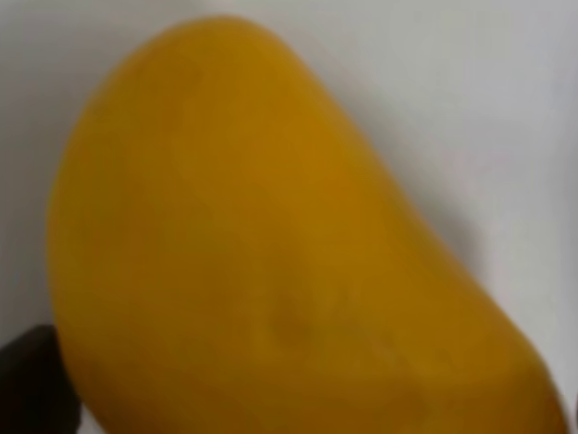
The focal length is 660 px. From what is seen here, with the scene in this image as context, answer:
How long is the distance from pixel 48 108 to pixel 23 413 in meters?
0.049

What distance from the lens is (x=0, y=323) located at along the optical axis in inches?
4.55

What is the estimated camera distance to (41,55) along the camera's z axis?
0.111m

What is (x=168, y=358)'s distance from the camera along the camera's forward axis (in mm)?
90

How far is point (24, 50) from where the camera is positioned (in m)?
0.110

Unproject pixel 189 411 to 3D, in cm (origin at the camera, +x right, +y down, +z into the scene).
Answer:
(-1.3, 2.6, 8.9)

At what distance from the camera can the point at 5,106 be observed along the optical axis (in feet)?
0.363

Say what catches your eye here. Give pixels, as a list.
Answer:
- close-up mango (280, 267)

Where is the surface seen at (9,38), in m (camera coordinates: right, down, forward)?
(-0.045, -0.029, 0.109)

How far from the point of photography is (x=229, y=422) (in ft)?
0.289

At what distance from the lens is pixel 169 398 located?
90 millimetres

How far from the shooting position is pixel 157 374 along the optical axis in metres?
0.091

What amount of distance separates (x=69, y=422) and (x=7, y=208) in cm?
4.2

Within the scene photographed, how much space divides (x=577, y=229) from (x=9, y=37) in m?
0.116

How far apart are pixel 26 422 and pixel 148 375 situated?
0.016 meters
